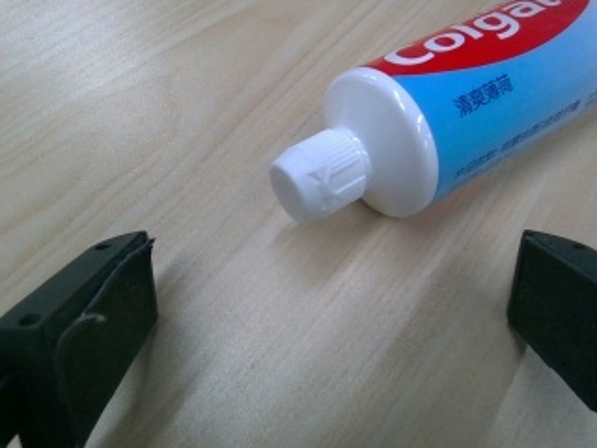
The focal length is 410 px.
Estimate how far from the lens point [525, 198] is.
around 12.4 centimeters
Estimate, in the real 3D scene, the distance from point [174, 342] to point [340, 53].
around 11.4 centimeters
Quick one: depth of point [377, 32]?
around 15.4 centimeters
